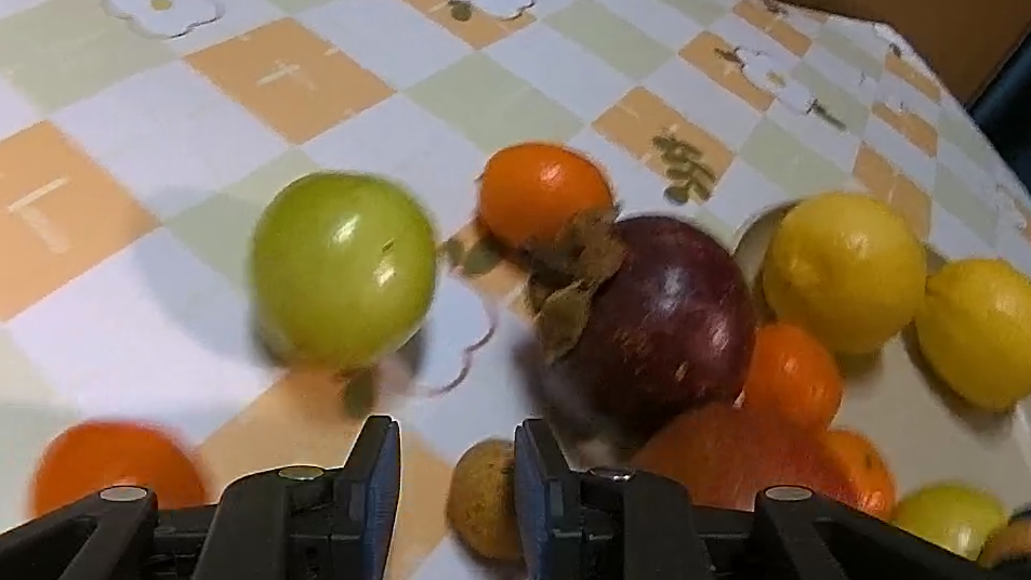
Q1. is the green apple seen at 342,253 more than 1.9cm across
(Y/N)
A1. Y.

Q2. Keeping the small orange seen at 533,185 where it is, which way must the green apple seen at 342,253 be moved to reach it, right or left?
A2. Right.

